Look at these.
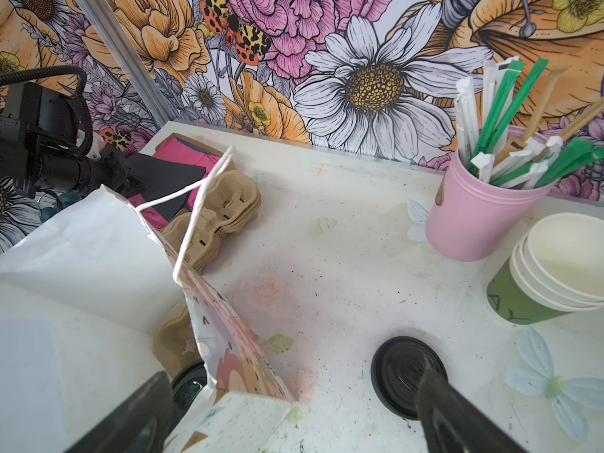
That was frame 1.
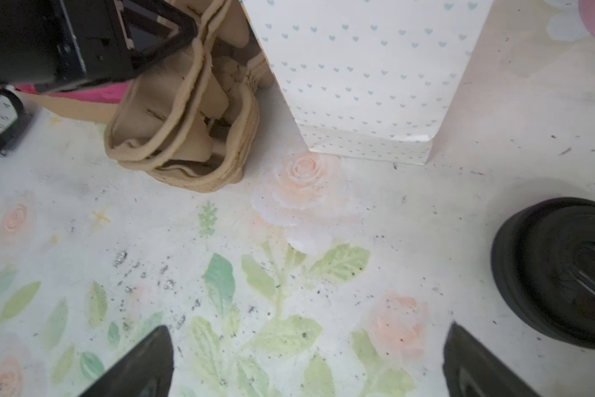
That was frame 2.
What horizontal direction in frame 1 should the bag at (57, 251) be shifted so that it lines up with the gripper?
Right
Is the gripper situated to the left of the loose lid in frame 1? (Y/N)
Y
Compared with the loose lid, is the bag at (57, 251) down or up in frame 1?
Up
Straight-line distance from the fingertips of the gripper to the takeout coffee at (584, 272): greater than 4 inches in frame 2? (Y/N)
Y
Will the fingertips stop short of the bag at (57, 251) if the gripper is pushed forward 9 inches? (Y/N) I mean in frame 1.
N
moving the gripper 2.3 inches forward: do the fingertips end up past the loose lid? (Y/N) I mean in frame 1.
N
